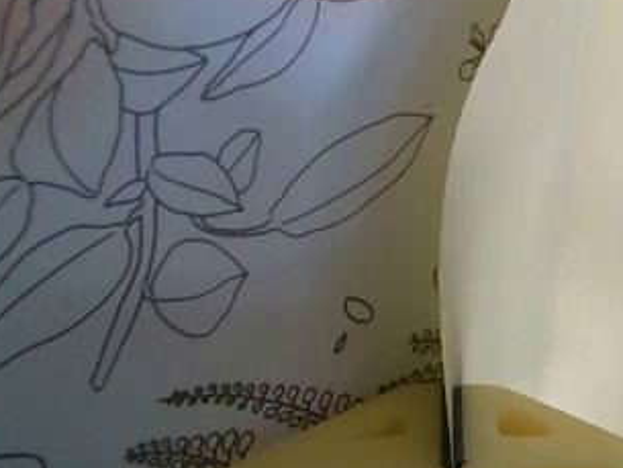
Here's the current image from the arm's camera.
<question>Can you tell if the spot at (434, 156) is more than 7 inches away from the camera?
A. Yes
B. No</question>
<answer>B</answer>
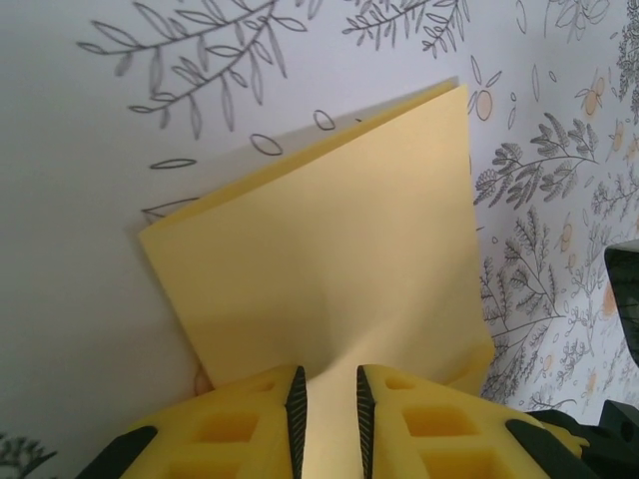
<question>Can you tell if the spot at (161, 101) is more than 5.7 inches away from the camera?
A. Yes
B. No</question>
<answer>B</answer>
